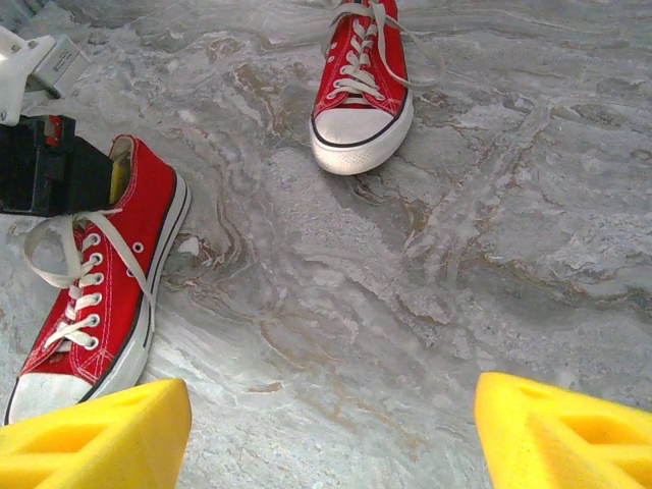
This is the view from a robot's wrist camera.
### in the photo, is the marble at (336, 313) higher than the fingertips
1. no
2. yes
2. yes

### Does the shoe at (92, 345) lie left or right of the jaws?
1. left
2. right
1. left

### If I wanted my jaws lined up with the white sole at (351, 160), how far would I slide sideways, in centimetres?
2.0 cm right

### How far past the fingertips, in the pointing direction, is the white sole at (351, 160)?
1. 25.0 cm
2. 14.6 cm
1. 25.0 cm

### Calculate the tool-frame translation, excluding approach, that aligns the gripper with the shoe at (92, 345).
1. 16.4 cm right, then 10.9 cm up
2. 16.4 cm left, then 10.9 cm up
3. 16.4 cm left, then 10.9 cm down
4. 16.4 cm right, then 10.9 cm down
3. 16.4 cm left, then 10.9 cm down

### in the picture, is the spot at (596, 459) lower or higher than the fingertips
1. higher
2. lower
2. lower

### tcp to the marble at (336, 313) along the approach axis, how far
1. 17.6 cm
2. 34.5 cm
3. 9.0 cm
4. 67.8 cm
1. 17.6 cm

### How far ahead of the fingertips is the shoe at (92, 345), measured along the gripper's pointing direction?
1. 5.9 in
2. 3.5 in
1. 5.9 in

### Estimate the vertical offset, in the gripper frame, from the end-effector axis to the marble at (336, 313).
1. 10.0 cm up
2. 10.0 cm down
2. 10.0 cm down

